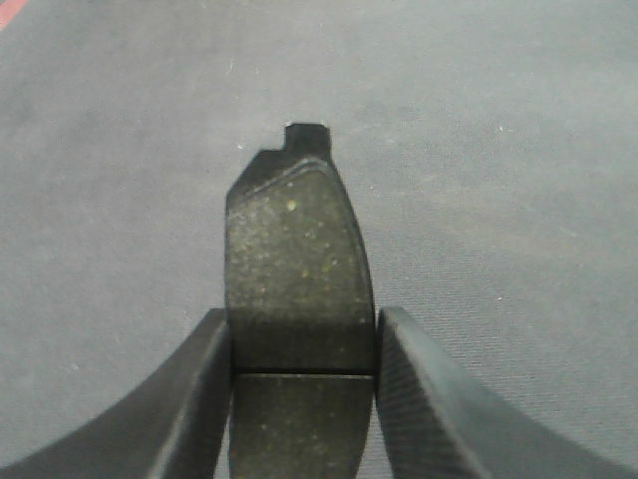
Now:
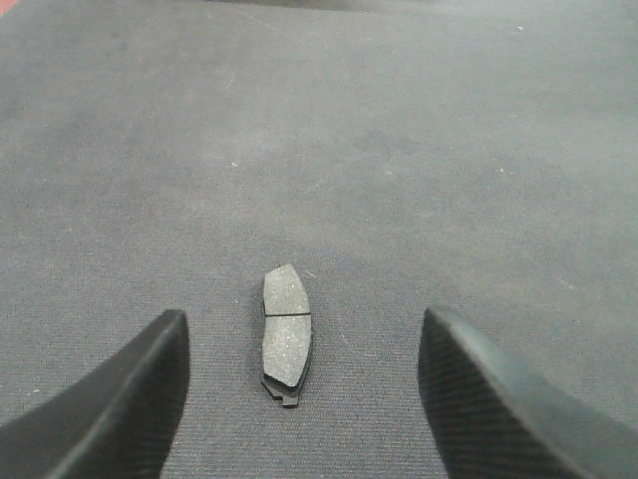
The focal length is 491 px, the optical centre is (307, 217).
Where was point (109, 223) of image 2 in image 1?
[126, 212]
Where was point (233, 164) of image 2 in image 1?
[239, 146]
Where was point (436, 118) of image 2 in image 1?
[433, 83]
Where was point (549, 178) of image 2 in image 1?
[549, 131]
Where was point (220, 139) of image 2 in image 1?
[224, 124]
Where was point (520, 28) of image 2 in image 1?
out of view
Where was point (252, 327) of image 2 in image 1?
hidden
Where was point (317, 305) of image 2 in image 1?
hidden
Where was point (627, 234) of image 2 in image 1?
[628, 178]
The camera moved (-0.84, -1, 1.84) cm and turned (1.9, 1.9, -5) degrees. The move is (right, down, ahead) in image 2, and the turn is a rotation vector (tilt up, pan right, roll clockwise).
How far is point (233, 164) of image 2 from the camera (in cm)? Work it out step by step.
Same point in image 1: (239, 146)
Lens distortion: small
Corrected for the turn = (239, 146) rotated by (-1.9, -1.9, 5) degrees = (228, 156)
Shift in y = 156 - 164 = -8 px, too small to triangulate
Estimated depth ≈ 49.2 cm
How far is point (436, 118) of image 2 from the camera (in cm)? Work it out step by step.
Same point in image 1: (433, 83)
Lens distortion: small
Corrected for the turn = (433, 83) rotated by (-1.9, -1.9, 5) degrees = (425, 112)
Shift in x = 425 - 436 = -11 px
Pixels from centre = 425 - 307 = 118 px
Depth = (focal length * move right - pixels from centre * move ahead) / shift = (491 * (-0.84) - 118 * 1.84) / (-11) = (-412.44 - 217.12) / (-11) = -629.56 / (-11) = 57.2 cm
